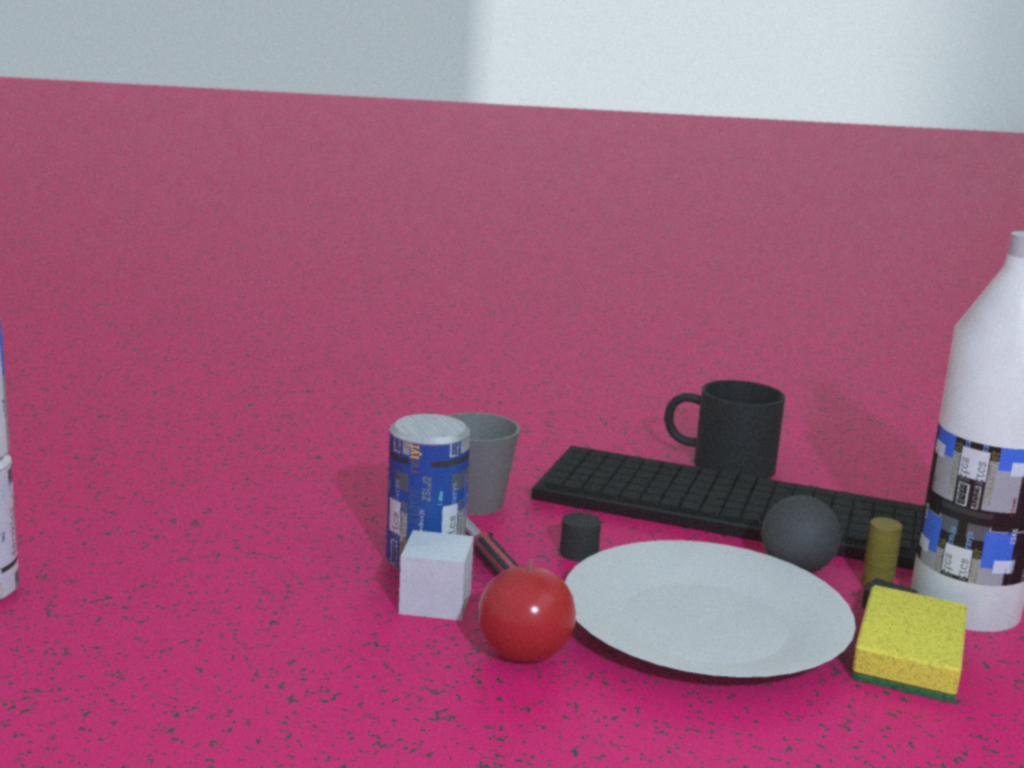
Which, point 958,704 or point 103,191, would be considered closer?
point 958,704

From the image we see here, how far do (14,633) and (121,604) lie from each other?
8.1cm

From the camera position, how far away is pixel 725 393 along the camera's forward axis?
133.4cm

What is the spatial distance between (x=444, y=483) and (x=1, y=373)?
34.3cm

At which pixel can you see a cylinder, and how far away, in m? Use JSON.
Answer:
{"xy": [579, 536], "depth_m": 1.068}

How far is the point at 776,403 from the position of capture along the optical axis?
4.143 feet

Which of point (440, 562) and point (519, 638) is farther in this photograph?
point (440, 562)

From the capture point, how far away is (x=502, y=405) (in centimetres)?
146.9

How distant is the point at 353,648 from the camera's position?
35.96 inches

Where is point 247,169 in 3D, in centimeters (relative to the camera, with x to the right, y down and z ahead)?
(-66.6, -54.0, 314.4)

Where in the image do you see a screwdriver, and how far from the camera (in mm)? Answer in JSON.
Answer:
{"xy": [490, 549], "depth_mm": 1049}

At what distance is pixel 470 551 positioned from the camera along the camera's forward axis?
3.225 feet

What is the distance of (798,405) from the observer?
1534 mm

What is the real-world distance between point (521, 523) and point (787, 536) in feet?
0.80

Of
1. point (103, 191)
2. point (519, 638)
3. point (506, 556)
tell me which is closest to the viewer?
point (519, 638)

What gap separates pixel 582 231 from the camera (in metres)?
2.58

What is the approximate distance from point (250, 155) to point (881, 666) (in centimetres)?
280.2

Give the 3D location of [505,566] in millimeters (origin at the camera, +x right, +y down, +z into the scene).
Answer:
(-5, 149, 1020)

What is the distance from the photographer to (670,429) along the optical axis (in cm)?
132.3
